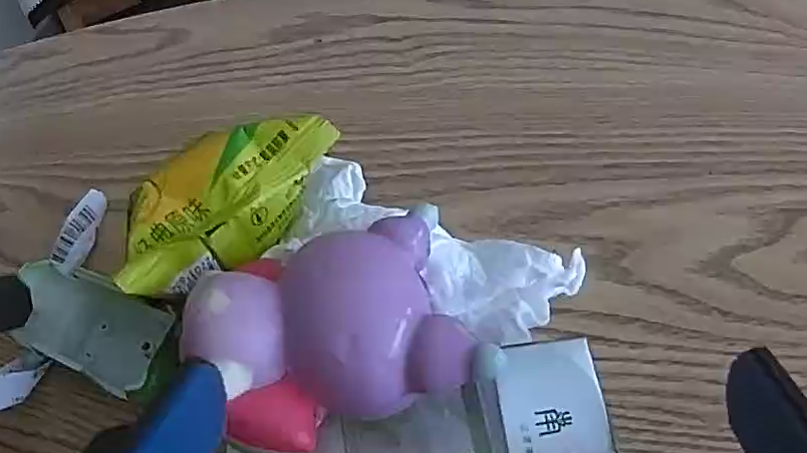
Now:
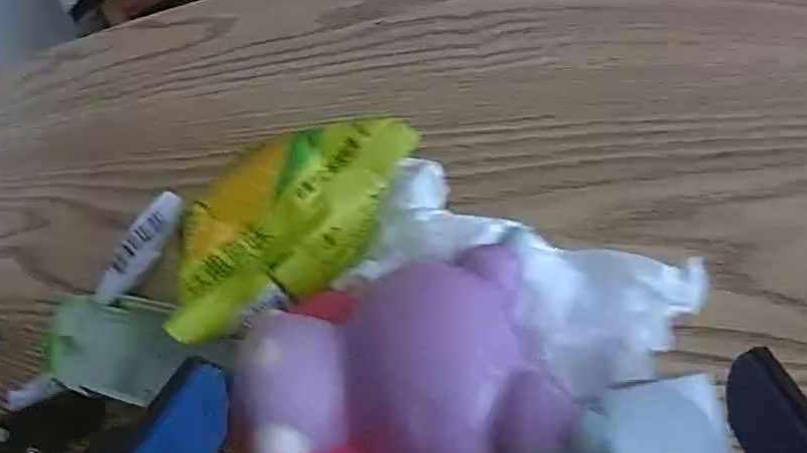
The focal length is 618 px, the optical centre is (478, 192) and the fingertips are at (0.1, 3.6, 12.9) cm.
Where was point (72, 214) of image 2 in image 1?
[30, 200]
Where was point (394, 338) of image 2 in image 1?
[324, 290]
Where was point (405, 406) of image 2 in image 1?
[334, 342]
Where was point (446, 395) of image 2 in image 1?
[369, 334]
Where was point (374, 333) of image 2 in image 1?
[305, 286]
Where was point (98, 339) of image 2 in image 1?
[48, 305]
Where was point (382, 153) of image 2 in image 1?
[308, 146]
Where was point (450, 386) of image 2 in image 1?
[373, 327]
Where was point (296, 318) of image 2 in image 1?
[236, 274]
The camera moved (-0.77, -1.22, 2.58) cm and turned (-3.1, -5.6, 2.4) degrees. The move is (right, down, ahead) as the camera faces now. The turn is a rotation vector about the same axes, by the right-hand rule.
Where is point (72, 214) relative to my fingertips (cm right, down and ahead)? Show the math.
Match in image 1: (30, 200)
Lens distortion: too large to triangulate
Depth by eye ≈ 26.0 cm
Right of the camera ≈ -20.3 cm
Down from the camera ≈ 1.1 cm
From the fingertips = (right, down, depth) - fingertips = (-20.3, 1.1, 26.0) - (0.1, 3.6, 12.9) = (-20.4, -2.5, 13.1) cm
If I closed now, would that point be between the fingertips? no
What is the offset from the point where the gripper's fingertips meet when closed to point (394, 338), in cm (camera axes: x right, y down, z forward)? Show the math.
Match in image 1: (324, 290)
Lens distortion: small
Corrected for the turn = (324, 290) rotated by (3.1, 5.6, -2.4) degrees = (391, 259)
Parallax in y = 259 - 338 = -79 px
Pixels from centre = 259 - 192 = 67 px
Depth = (focal length · move down - pixels from centre · move ahead) / parallax = (618 · (-1.22) - 67 · 2.58) / (-79) = (-753.96 - 172.86) / (-79) = -926.82 / (-79) = 11.7 cm
Right of the camera = (x - centre x) · depth / focal length = (394 - 478) · 11.7 / 618 = -1.6 cm
Down from the camera = (y - centre y) · depth / focal length = (338 - 192) · 11.7 / 618 = 2.8 cm
From the fingertips = (right, down, depth) - fingertips = (-1.6, 2.8, 11.7) - (0.1, 3.6, 12.9) = (-1.7, -0.8, -1.2) cm
If I closed now, would that point be between the fingertips? maybe
